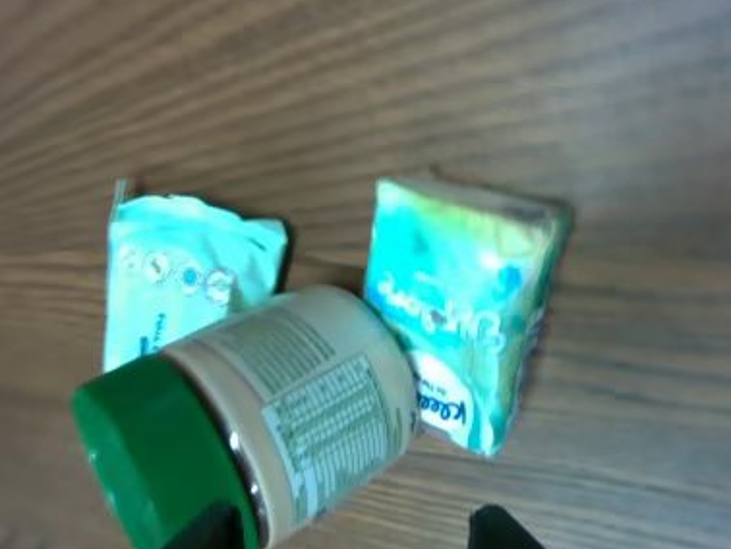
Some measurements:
### Which way, left or right, would the jar travel in the picture if someone kicked it straight away from the small packet at (468, 242)?
left

### Which direction word would mislead someone about where the jar is relative to the small packet at (468, 242), left or right?
right

